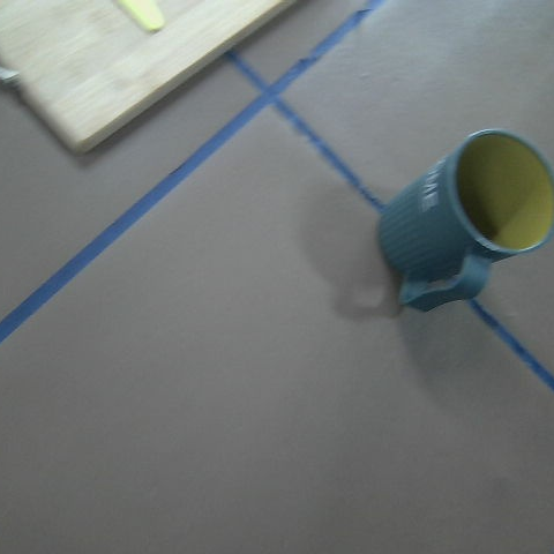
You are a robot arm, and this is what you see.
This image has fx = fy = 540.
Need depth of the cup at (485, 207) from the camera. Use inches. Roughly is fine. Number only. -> 16
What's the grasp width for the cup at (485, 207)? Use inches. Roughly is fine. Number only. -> 3
